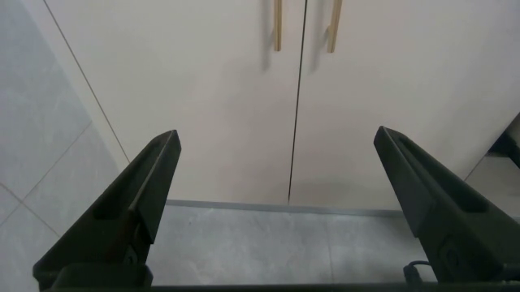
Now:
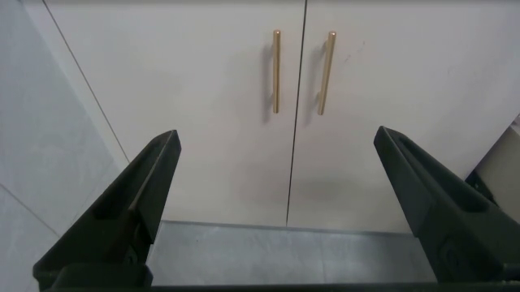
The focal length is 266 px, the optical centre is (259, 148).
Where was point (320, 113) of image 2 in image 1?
[331, 49]
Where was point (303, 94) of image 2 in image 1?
[310, 26]
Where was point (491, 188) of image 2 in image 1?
out of view
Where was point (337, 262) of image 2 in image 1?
[344, 246]
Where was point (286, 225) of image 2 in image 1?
[288, 203]
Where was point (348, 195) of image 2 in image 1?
[359, 165]
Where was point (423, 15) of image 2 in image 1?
out of view
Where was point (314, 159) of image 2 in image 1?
[322, 116]
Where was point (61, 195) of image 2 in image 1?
[23, 150]
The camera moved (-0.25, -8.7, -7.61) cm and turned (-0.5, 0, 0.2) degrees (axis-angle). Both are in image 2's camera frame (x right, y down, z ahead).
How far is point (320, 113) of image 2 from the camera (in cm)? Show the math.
Match in image 1: (331, 49)
Lens distortion: small
Without the rotation = (331, 49) rotated by (0.5, 0, -0.2) degrees = (331, 46)
Shift in y = 46 - 113 = -67 px
Pixels from centre = 46 - 148 = -102 px
Depth = (focal length × move down - pixels from centre × move ahead) / shift = (266 × (-8.7) - (-102) × (-7.61)) / (-67) = (-2314.2 - 776.22) / (-67) = -3090.42 / (-67) = 46.1 cm
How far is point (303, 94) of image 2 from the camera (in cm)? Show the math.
Match in image 1: (310, 26)
Lens distortion: small
Without the rotation = (310, 26) rotated by (0.5, 0, -0.2) degrees = (310, 23)
Shift in y = 23 - 94 = -71 px
Pixels from centre = 23 - 148 = -125 px
Depth = (focal length × move down - pixels from centre × move ahead) / shift = (266 × (-8.7) - (-125) × (-7.61)) / (-71) = (-2314.2 - 951.25) / (-71) = -3265.45 / (-71) = 46.0 cm
